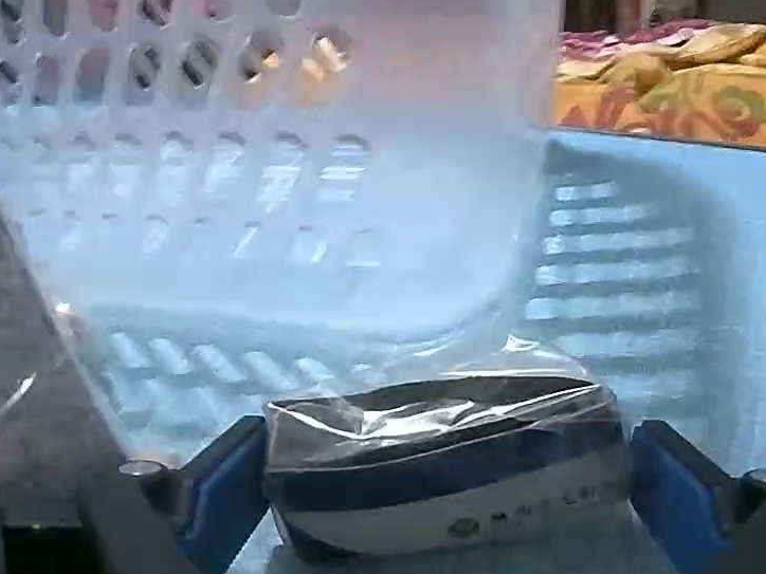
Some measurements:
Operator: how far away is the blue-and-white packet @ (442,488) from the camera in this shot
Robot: ~12.0 cm.
